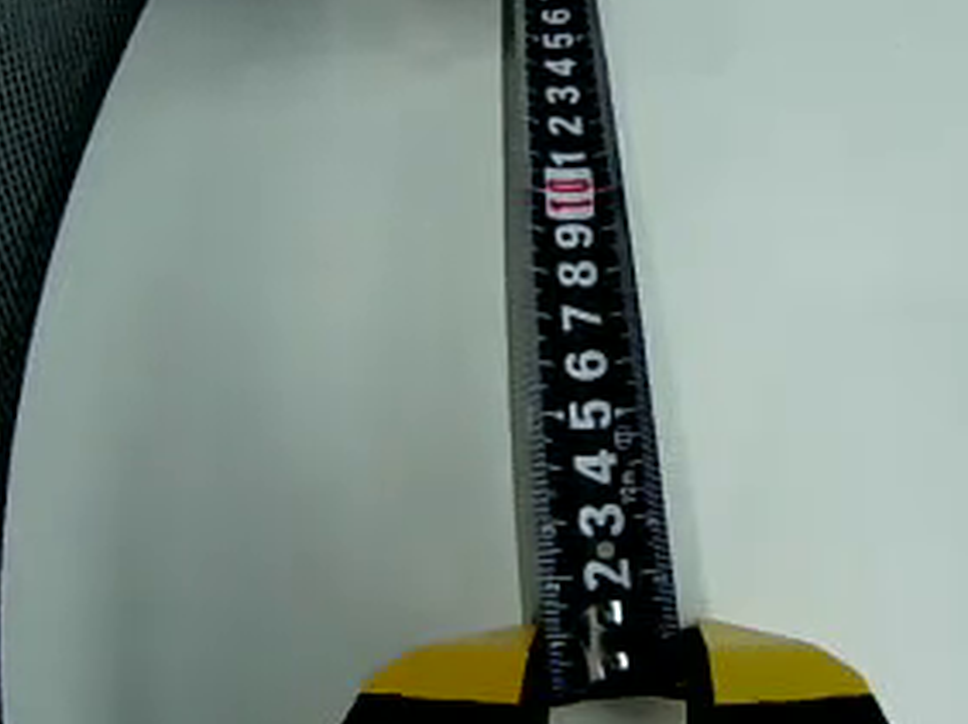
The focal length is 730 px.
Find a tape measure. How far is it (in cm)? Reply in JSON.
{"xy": [592, 488], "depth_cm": 12.5}
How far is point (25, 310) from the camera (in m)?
0.17
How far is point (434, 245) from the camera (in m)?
0.17
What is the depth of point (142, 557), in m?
0.13
